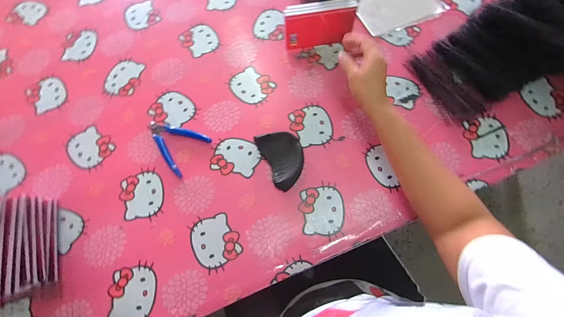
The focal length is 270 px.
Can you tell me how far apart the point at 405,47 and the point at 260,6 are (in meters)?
0.32

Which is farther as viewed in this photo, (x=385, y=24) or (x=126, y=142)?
(x=385, y=24)

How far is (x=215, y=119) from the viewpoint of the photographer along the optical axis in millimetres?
497

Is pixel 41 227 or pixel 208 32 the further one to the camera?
pixel 208 32

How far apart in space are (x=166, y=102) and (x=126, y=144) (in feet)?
0.35

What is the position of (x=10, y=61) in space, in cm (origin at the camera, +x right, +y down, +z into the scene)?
(-56.4, -20.2, 55.2)

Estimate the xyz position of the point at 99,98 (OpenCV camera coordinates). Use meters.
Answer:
(-0.357, -0.118, 0.520)

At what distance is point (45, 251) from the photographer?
1.333 feet

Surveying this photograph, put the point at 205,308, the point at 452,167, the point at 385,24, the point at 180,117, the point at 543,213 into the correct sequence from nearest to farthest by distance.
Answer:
the point at 205,308
the point at 452,167
the point at 180,117
the point at 385,24
the point at 543,213

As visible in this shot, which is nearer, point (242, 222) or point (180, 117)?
point (242, 222)

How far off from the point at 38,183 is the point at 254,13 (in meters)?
0.53

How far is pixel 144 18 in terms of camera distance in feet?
1.91

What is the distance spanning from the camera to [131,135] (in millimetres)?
490

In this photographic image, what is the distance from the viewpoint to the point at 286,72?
1.713 ft

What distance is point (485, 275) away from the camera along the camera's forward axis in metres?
0.27

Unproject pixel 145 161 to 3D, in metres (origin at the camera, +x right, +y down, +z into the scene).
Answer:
(-0.244, 0.006, 0.474)

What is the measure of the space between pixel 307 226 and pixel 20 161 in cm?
53.2

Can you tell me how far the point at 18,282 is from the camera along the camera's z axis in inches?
14.09

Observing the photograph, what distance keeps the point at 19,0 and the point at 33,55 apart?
0.19 m

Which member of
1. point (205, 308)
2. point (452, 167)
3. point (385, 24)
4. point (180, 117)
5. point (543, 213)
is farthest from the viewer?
point (543, 213)

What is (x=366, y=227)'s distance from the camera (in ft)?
1.40

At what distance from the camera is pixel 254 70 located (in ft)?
1.72

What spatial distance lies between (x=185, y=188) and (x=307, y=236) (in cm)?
22.3
